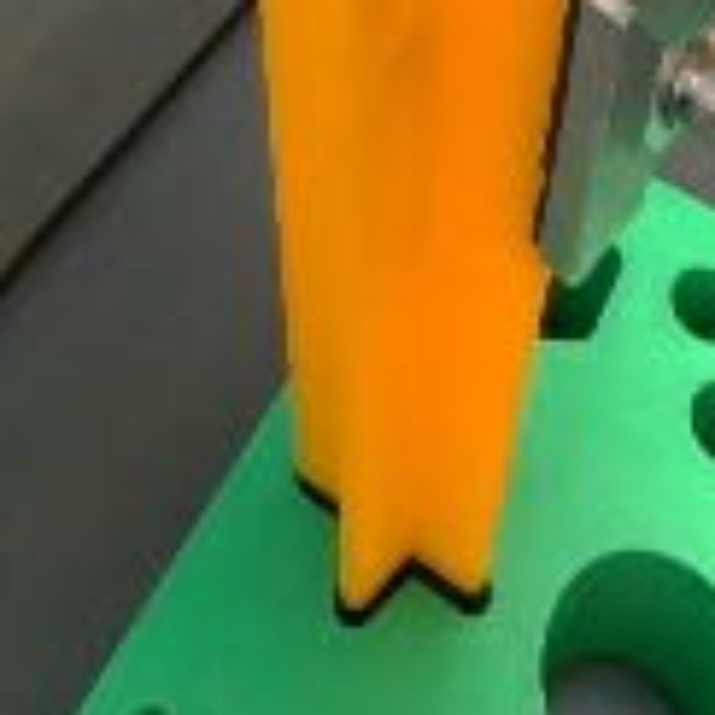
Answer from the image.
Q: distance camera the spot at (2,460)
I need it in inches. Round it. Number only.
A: 12
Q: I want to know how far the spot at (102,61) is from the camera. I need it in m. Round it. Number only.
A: 0.36
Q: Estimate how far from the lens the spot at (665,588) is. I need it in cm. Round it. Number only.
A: 24
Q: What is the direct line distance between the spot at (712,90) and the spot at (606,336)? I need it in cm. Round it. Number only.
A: 16
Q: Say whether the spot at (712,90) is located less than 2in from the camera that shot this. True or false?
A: false
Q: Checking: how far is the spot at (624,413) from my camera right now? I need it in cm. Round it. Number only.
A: 25
